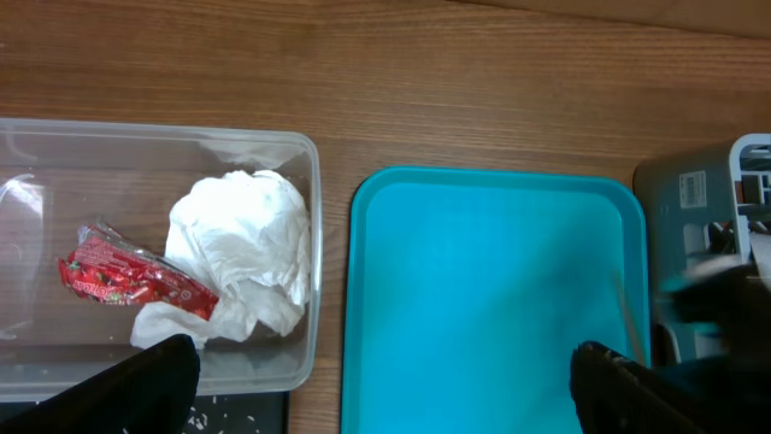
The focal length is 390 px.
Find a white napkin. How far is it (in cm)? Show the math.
Pixel: (239, 230)
Endpoints: (220, 179), (220, 336)
Size in pixels = 336 - 179 = 157 px
Actual size ≈ 13.9 cm
Depth = focal length * actual size / size in pixels = 390 * 13.9 / 157 = 34.5 cm
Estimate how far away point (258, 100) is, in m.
0.388
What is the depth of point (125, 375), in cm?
7.1
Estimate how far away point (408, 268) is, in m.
0.384
